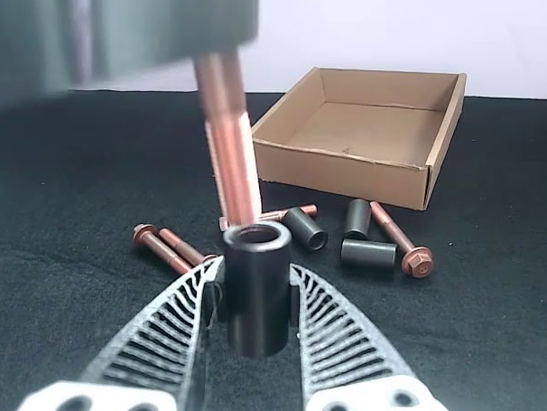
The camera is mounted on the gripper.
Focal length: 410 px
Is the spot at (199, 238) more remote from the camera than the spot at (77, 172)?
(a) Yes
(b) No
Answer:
(b)
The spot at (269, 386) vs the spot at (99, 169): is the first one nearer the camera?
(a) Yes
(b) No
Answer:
(a)
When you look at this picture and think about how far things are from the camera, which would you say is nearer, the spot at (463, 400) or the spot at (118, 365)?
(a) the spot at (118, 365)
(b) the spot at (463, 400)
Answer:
(a)
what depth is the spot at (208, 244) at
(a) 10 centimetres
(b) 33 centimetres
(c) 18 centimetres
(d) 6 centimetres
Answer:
(b)
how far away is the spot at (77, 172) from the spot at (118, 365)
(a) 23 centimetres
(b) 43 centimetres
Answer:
(b)
